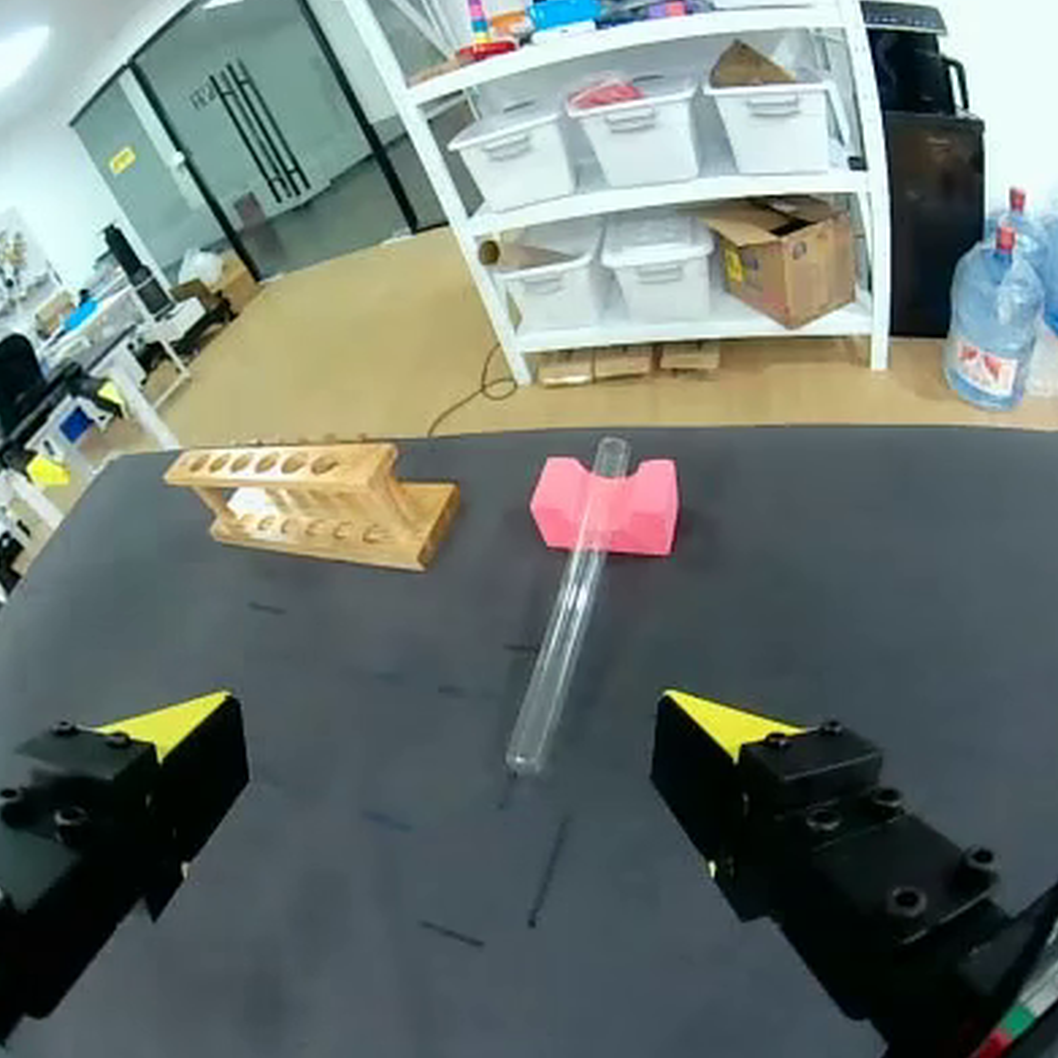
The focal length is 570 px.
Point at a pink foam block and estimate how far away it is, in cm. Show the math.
Pixel: (645, 507)
Edge pixels: (531, 504), (677, 508)
Size in pixels = sqrt((677 - 531)^2 + (508 - 504)^2) = 146 px
Physical size: about 8.5 cm
Distance = focal length * physical size / size in pixels = 570 * 8.5 / 146 = 33.2 cm
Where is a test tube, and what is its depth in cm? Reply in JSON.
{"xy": [547, 688], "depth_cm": 27.6}
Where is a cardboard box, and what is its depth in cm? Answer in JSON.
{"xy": [788, 263], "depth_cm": 117.0}
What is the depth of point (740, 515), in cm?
32.2
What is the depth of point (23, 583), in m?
0.630
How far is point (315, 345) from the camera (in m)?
2.785
